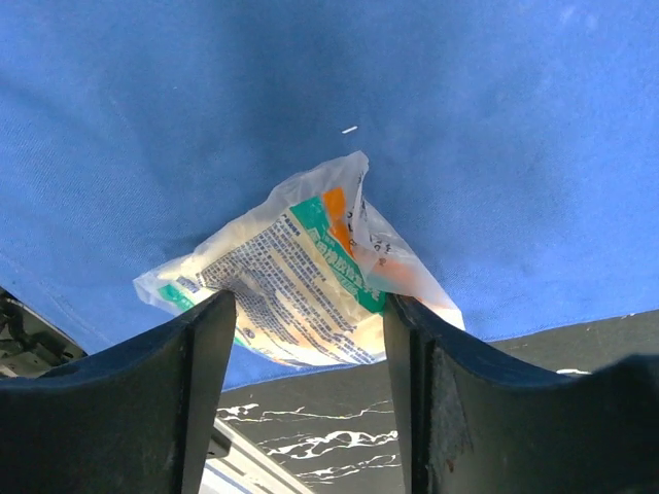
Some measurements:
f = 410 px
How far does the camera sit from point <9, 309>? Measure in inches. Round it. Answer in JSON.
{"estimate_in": 9}

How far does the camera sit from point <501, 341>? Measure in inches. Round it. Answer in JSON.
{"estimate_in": 8}

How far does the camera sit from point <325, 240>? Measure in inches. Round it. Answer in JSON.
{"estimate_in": 5}

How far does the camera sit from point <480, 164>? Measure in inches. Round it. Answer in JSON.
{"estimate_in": 5}

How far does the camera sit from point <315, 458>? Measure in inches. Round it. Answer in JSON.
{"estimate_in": 13}

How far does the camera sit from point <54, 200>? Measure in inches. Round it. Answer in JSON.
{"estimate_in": 6}

